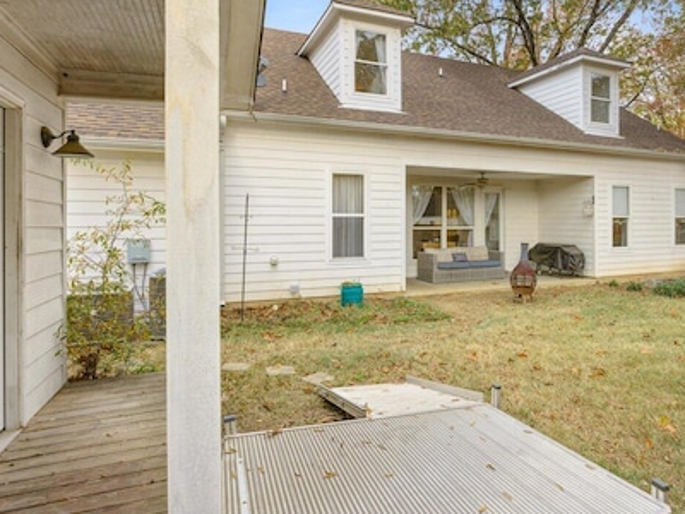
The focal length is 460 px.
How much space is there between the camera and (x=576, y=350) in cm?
521

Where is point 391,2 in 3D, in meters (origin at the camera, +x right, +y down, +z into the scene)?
(1.72, -8.76, 15.22)

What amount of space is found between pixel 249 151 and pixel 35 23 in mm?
4747

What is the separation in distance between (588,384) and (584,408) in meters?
0.59

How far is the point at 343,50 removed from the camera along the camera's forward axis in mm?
8582

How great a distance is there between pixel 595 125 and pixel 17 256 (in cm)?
1134

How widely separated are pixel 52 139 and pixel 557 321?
20.8 feet

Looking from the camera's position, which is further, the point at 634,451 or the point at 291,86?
the point at 291,86

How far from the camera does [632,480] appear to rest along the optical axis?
105 inches

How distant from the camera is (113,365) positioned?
4.71m

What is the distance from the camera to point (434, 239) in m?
11.1

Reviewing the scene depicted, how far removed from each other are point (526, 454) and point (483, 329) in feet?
12.9

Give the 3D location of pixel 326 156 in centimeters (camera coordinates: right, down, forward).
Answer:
(-24, -180, 823)

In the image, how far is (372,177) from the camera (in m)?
8.52

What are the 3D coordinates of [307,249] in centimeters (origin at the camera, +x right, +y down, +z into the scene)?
(-55, -16, 824)

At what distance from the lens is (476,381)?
439 cm

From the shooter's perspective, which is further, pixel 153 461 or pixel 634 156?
pixel 634 156

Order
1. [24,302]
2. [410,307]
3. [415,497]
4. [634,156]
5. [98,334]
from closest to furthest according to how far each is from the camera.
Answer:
1. [415,497]
2. [24,302]
3. [98,334]
4. [410,307]
5. [634,156]

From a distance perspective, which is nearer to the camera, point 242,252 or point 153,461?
point 153,461

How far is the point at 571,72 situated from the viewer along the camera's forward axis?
10.5 meters

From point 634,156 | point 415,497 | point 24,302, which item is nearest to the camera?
point 415,497

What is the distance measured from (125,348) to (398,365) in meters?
2.56

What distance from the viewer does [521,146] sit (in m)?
9.47
